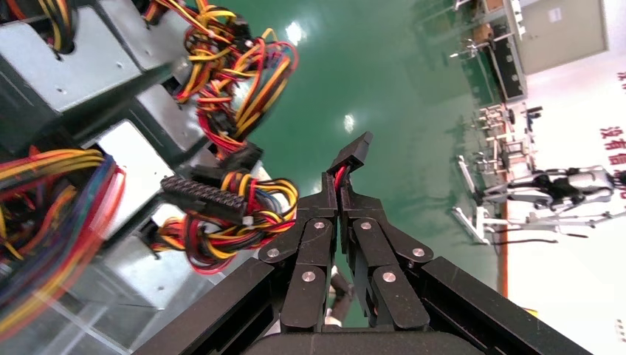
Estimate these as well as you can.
Of the spot at (495,266) and the spot at (179,290), the one farther from the camera is the spot at (495,266).
Of the spot at (66,305) and the spot at (482,245), the camera is farther from the spot at (482,245).
The Euclidean distance from the spot at (179,75) to the spot at (66,305) measures 0.25 metres.
When the spot at (179,75) and the spot at (567,195) are compared by distance to the camera, the closer is the spot at (179,75).
The range from the camera to the spot at (466,260) is 3.95 metres.
The distance from the spot at (179,290) to the spot at (495,266) is 5.40 metres.
The distance of the spot at (466,260) from the spot at (567,195) is about 1.30 metres.
